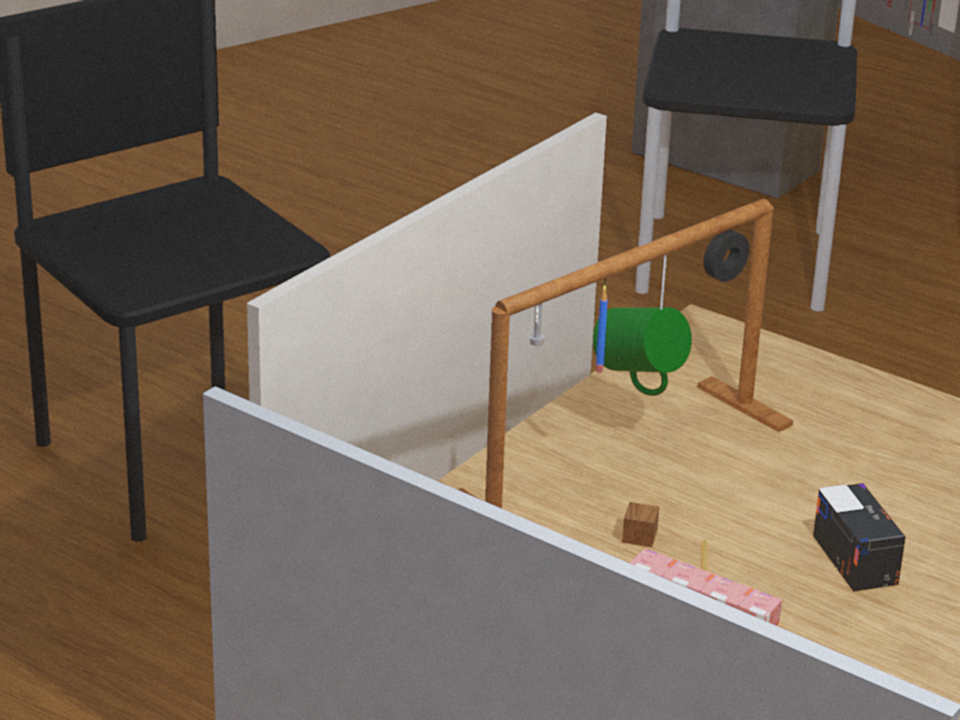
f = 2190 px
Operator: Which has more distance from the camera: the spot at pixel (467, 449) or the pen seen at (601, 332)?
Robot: the spot at pixel (467, 449)
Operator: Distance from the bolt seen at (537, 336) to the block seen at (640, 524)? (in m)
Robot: 0.28 m
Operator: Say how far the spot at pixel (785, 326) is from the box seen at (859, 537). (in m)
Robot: 1.95 m
